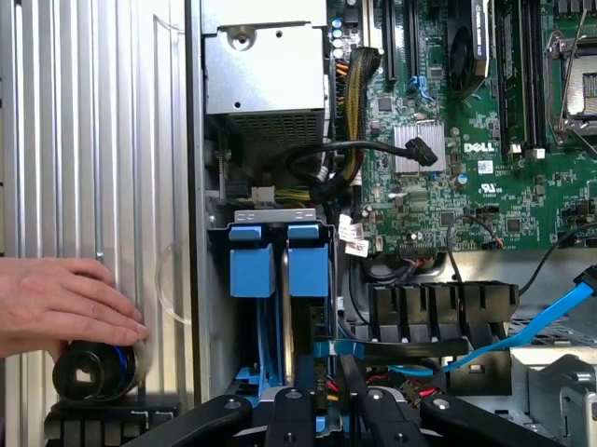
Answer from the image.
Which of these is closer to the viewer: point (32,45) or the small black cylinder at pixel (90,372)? Going with the small black cylinder at pixel (90,372).
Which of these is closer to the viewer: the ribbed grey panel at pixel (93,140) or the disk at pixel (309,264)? Going with the disk.
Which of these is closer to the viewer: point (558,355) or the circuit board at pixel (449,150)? Going with point (558,355).
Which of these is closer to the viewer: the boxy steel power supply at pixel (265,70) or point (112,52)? Going with the boxy steel power supply at pixel (265,70).
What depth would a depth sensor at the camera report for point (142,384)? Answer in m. I'd estimate 0.366 m.
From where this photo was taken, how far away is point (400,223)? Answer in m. I'd say 0.334 m.
